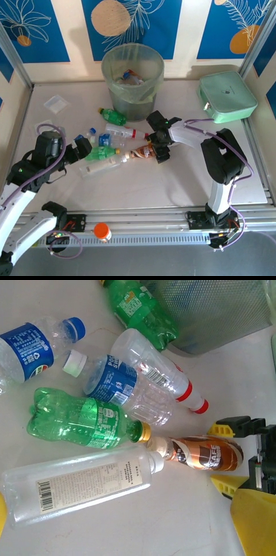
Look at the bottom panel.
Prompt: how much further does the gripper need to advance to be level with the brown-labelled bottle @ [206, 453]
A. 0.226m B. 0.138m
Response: A

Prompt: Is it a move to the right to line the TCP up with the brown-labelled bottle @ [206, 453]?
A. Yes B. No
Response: A

